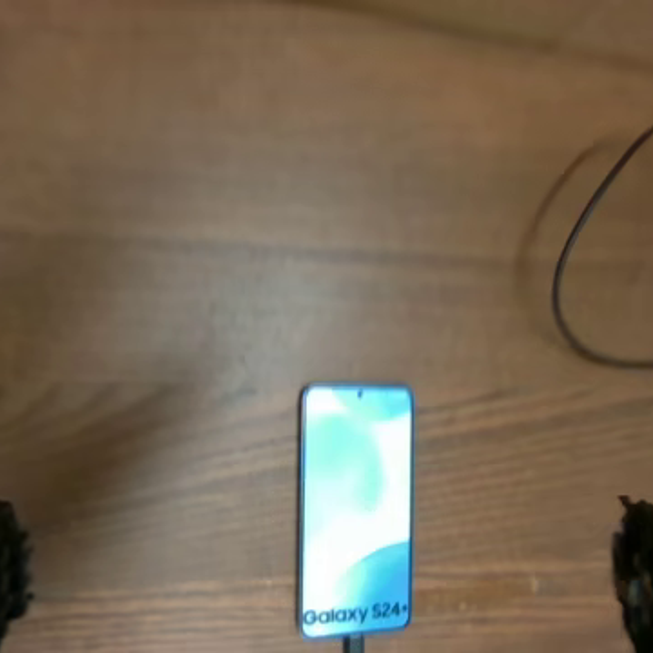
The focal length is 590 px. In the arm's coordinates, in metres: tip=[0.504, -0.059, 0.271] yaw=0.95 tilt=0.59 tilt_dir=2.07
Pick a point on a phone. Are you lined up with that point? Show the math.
Phone: at (358, 428)
Where the gripper would land: (176, 412)
Offset right in the image ≈ 0.114 m
Offset up in the image ≈ -0.011 m
Image right, in the arm's axes = (cos(yaw), sin(yaw)) = (cos(0.95), sin(0.95)) = (0.582, 0.813)
Image up, in the arm's axes = (-sin(yaw), cos(yaw)) = (-0.813, 0.582)
Move = offset right * image right + offset up * image up = 0.114 * (0.582, 0.813) + (-0.011) * (-0.813, 0.582) = (0.075, 0.086) m
New position = tip + move = (0.504, -0.059) + (0.075, 0.086) = (0.579, 0.027) m
Distance to move = sqrt(0.075^2 + 0.086^2) = 0.114 m
Lined up (within 0.02 m)? 0.114 >= 0.02, so no
